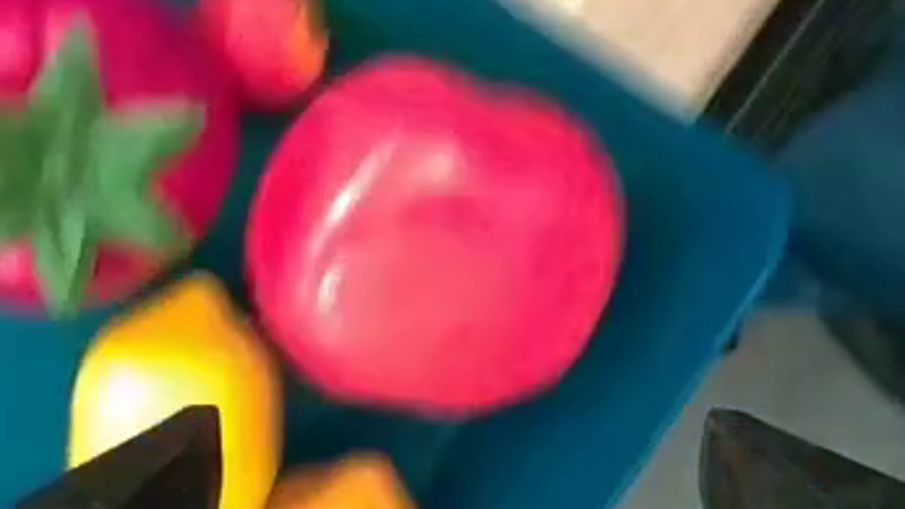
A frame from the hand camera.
Of the red apple at column 434, row 233 and the small red fruit at column 267, row 22, the fingers are closer to the red apple.
The end effector reaches the tomato at column 50, row 129 with its fingertips after moving 6.4 cm left, 3.3 cm up and 5.2 cm forward.
